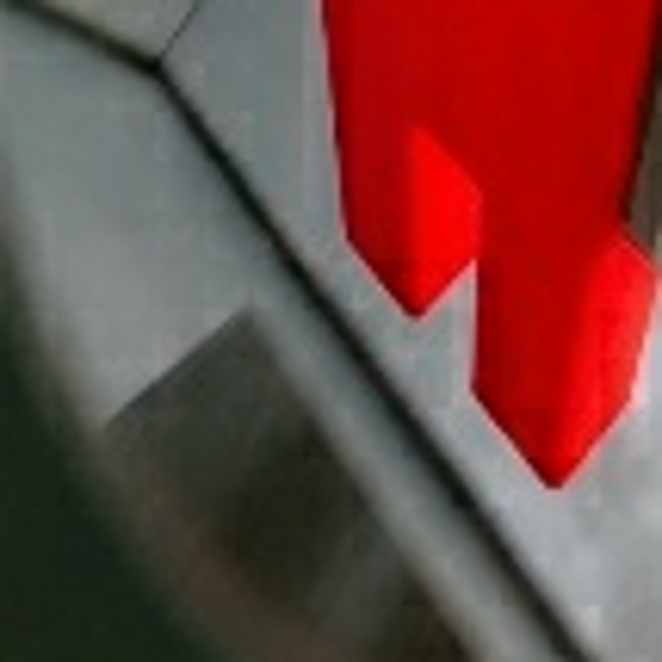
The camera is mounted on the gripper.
What's the 3D distance the surface at 3,460 to the surface at 139,219?
1. 21.8 cm
2. 13.5 cm
3. 35.2 cm
4. 56.9 cm
Answer: 1
What's the 3D distance the surface at 522,337 to the surface at 429,411?
1. 20.5 cm
2. 34.5 cm
3. 12.2 cm
4. 7.2 cm
Answer: 1
What's the 3D distance the surface at 331,485 to the surface at 324,448 in centimeters?
Answer: 0.8 cm.
